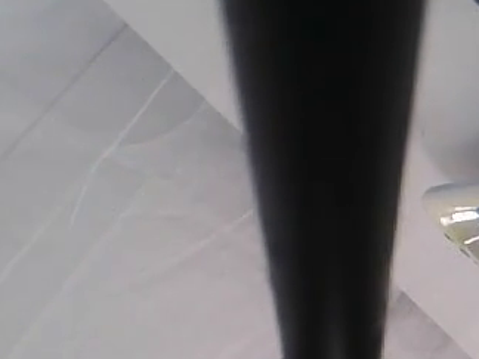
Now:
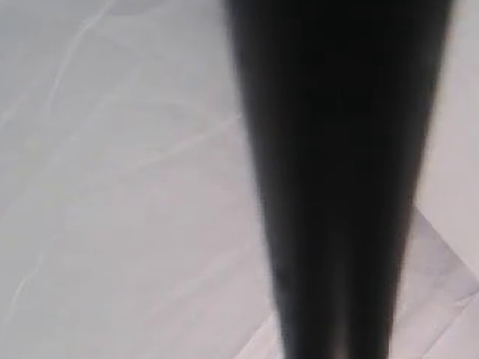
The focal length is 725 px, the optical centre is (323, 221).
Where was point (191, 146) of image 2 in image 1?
[197, 249]
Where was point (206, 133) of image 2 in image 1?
[209, 237]
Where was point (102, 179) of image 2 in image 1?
[120, 284]
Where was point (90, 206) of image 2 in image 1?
[110, 308]
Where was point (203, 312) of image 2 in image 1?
out of view
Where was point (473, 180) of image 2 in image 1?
[439, 272]
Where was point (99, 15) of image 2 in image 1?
[115, 145]
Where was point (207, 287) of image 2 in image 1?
out of view
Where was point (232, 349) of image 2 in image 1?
out of view
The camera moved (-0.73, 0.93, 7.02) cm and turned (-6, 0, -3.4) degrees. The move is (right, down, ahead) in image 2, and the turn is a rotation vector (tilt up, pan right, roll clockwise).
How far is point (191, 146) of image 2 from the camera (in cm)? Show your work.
Same point in image 1: (197, 249)
Lens distortion: small
Without the rotation = (197, 249) rotated by (6, 0, 3.4) degrees = (198, 165)
Parallax in y = 165 − 146 = 19 px
Pixels from centre = 165 − 221 = -56 px
Depth = (focal length × move down − pixels from centre × move ahead) / parallax = (725 × 0.93 − (-56) × 7.02) / 19 = (674.25 − (-393.12)) / 19 = 1067.37 / 19 = 56.2 cm
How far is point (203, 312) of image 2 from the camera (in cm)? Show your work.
Same point in image 1: out of view, so can't triangulate
Depth by eye ≈ 66.3 cm
